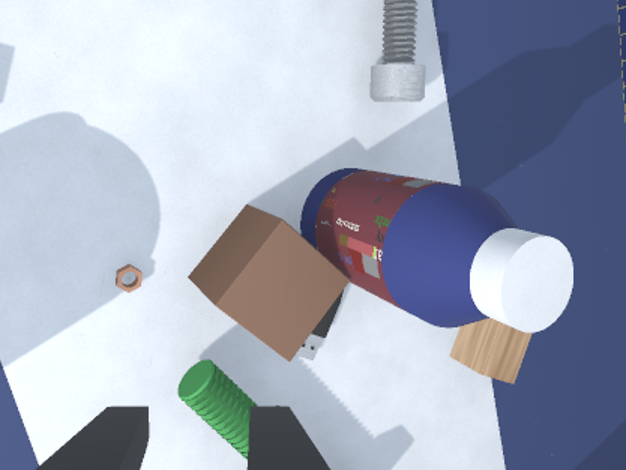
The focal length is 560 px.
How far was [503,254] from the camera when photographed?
0.174m

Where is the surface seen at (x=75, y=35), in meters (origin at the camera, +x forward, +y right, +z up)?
(0.204, -0.091, 0.076)

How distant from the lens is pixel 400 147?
0.281 meters

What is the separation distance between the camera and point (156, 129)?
8.87 inches

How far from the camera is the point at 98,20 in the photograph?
20.7cm

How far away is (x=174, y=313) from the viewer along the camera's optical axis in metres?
0.245

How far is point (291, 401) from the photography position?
28.1cm

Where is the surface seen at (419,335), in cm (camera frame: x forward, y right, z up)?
(31.0, 5.6, -5.3)

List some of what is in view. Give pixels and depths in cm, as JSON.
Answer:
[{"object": "bottle", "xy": [437, 250], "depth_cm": 18.9}, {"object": "nut", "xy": [128, 286], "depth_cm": 23.0}, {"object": "cube", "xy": [269, 280], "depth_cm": 21.6}]

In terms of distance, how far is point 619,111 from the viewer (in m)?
0.349

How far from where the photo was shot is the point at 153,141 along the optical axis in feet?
0.740

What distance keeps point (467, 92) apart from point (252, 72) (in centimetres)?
12.0
